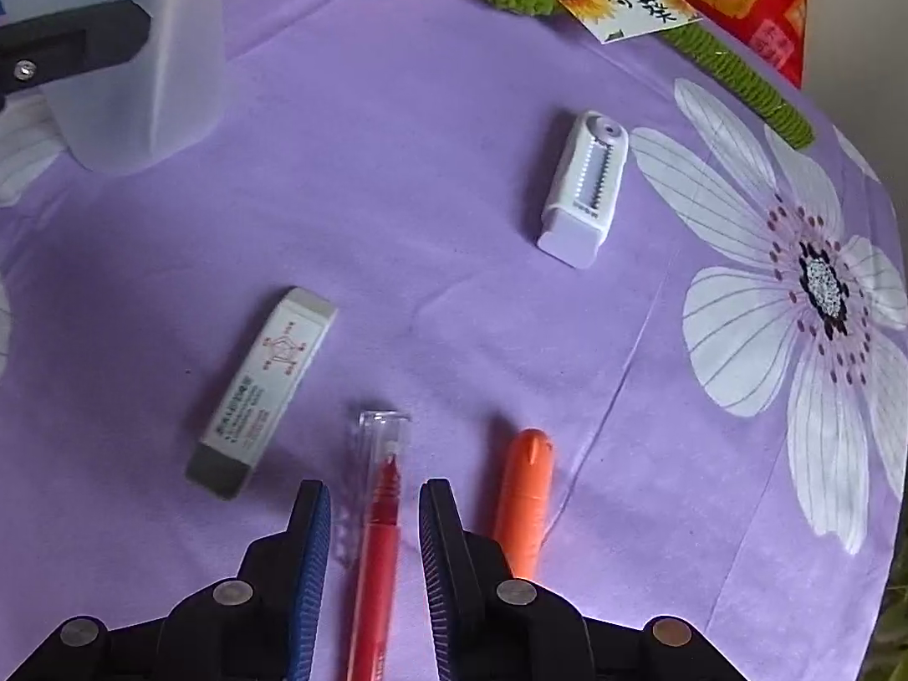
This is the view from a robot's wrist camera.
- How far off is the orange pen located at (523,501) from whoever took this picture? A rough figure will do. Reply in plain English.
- The depth is 13 cm.
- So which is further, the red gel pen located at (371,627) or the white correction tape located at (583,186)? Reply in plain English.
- The white correction tape sits farther back.
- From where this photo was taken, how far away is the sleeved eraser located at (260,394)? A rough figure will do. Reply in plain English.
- 14 cm, roughly.
